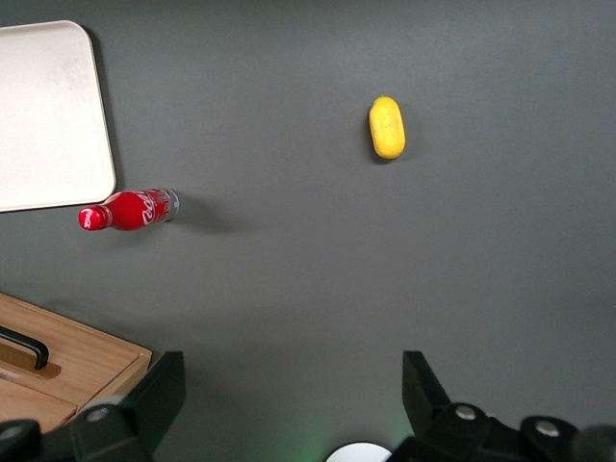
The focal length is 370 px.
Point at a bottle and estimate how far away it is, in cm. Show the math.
Location: (129, 210)
Edge pixels: (127, 190), (130, 230)
Size in the image = √((130 - 127)² + (230 - 190)²) = 40 px
Physical size ≈ 5.2 cm
Depth = focal length × physical size / size in the image = 370 × 5.2 / 40 = 48.1 cm
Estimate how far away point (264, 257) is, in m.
0.59
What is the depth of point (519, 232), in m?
0.58
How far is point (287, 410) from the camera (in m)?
0.63
